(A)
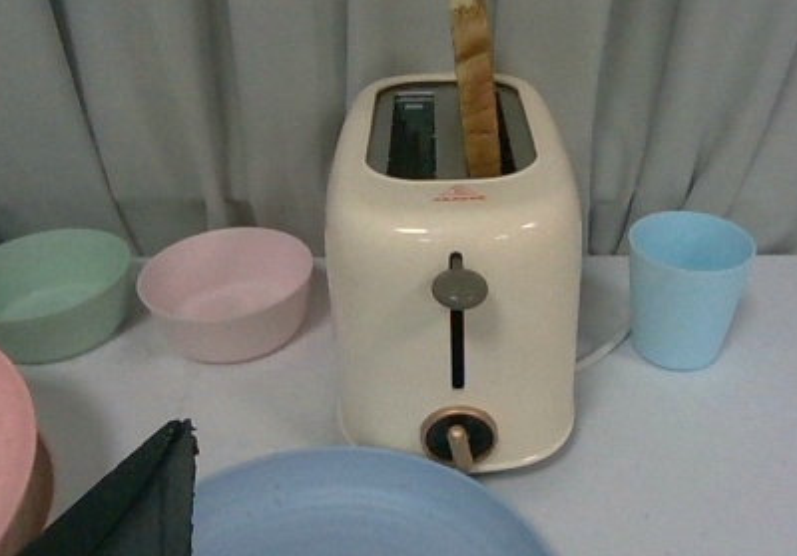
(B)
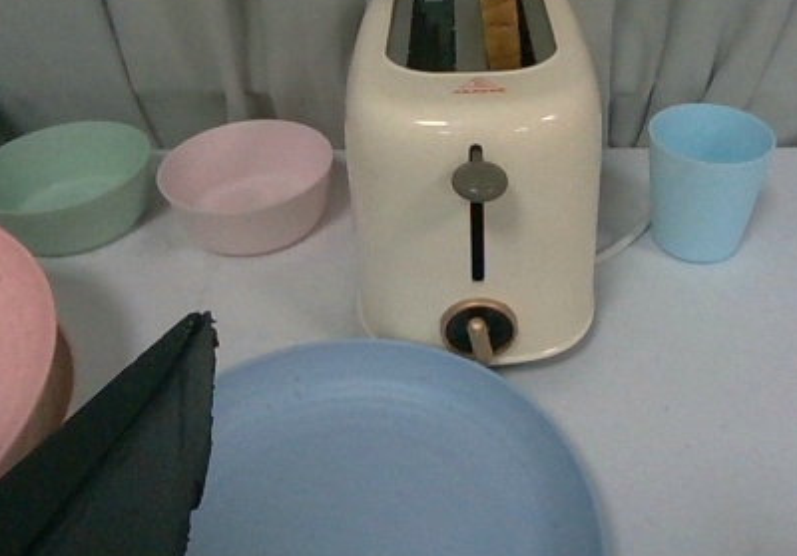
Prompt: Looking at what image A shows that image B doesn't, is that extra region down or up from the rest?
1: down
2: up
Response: 2

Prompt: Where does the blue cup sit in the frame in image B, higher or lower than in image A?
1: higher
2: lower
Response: 1

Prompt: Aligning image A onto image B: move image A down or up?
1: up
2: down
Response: 1

